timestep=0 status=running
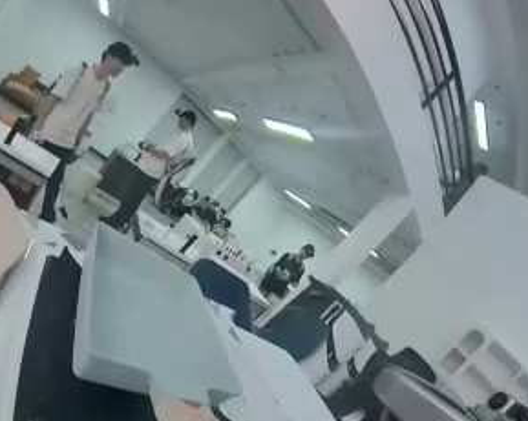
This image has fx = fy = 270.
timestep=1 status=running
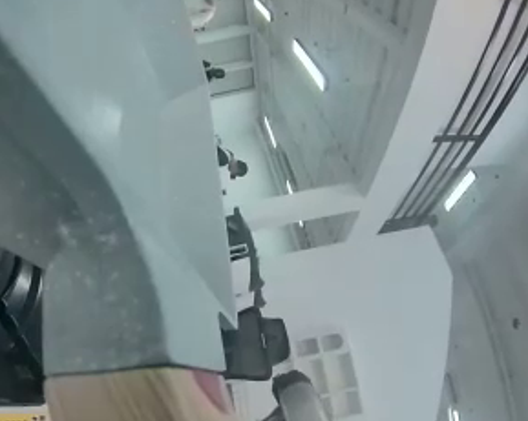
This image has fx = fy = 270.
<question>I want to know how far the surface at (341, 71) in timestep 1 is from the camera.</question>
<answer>Estimated at 3.59m.</answer>
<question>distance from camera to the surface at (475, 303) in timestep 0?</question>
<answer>2.57m.</answer>
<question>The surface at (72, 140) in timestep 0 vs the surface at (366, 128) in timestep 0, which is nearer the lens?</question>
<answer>The surface at (72, 140) in timestep 0, I think.</answer>
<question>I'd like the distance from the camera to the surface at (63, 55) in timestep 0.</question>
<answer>Its depth is about 4.76m.</answer>
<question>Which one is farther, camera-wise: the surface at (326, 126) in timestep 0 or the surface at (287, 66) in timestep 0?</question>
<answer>The surface at (326, 126) in timestep 0 is the farther one.</answer>
